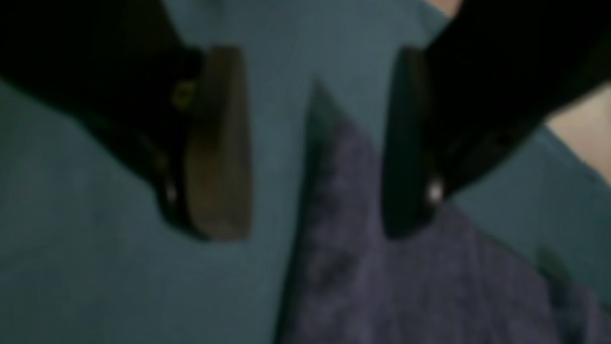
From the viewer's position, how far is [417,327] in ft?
0.66

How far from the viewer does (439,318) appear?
21.2cm

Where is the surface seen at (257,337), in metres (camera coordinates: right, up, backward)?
(-0.016, -0.055, -0.151)

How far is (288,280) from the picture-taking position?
0.545ft

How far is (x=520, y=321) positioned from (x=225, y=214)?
23.1 centimetres

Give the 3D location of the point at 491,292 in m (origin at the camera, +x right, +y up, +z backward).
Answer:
(0.102, -0.066, -0.249)

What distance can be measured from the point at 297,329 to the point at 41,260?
8.2 centimetres

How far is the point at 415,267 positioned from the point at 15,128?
0.558ft

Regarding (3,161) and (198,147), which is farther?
(3,161)

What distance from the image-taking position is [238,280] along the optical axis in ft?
0.51

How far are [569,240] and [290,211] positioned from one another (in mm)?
283

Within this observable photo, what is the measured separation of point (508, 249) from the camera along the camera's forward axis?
0.935 ft

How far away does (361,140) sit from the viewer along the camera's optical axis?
214mm

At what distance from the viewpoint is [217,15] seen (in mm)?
185

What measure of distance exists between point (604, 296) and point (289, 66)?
1.081 feet

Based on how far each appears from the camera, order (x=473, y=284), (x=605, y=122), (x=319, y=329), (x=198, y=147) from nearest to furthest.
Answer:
(x=198, y=147) < (x=319, y=329) < (x=473, y=284) < (x=605, y=122)

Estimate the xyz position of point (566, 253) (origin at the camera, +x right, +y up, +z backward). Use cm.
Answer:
(19.7, -6.1, -34.4)

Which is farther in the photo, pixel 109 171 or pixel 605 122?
pixel 605 122

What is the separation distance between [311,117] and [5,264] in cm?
12.8

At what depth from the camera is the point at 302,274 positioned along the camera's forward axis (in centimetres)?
16.9

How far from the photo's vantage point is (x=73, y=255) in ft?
0.41

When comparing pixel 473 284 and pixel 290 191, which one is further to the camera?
pixel 473 284

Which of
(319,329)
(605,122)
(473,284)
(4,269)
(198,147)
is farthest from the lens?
(605,122)
